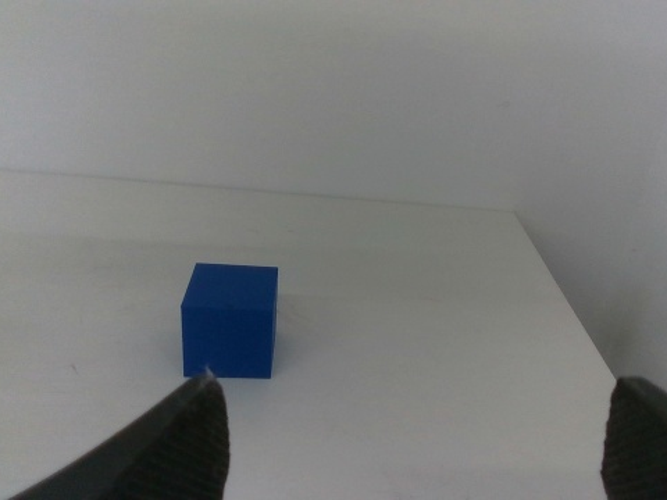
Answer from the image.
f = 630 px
<question>Determine how far the end effector tips are from the blue cube @ (228,306). I need it in m. Reply in plain English.</question>
<answer>That's about 0.26 m.</answer>
